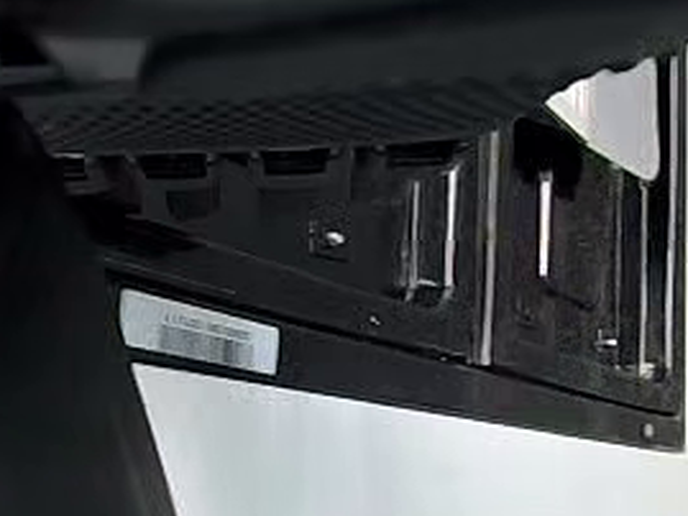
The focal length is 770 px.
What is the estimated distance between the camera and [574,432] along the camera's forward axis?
38.8 cm

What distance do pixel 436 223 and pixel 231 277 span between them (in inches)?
4.44

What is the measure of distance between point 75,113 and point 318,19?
0.023m

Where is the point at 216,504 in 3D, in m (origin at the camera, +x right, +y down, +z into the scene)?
(-0.036, 0.070, 0.209)

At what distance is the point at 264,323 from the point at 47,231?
181 mm

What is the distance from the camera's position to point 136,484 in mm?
59

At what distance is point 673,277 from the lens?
0.505 meters

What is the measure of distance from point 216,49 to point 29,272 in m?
0.020

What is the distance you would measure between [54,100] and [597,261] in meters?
0.396

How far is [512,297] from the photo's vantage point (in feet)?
1.164

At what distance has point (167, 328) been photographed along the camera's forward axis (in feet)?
0.679

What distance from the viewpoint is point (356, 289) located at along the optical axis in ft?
0.893

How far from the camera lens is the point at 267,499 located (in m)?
0.225

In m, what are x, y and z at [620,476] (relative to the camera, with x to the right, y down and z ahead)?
(0.145, 0.117, 0.421)

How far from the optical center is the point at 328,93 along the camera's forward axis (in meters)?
0.072

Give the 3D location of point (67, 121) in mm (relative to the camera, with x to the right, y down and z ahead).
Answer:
(-23, -11, 65)

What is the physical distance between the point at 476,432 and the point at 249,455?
0.427 feet

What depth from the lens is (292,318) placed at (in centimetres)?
24.6
